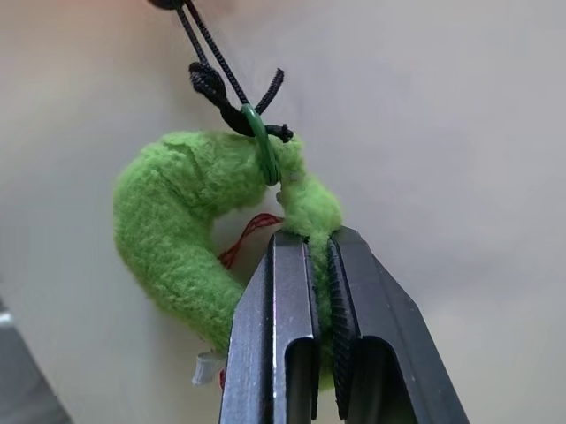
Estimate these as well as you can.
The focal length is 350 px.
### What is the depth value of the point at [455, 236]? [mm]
Around 106 mm.

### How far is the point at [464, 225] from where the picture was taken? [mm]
Around 106 mm.

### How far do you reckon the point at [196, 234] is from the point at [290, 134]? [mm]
Around 37 mm.

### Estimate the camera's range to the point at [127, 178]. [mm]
Around 91 mm.

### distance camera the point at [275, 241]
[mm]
Around 85 mm.

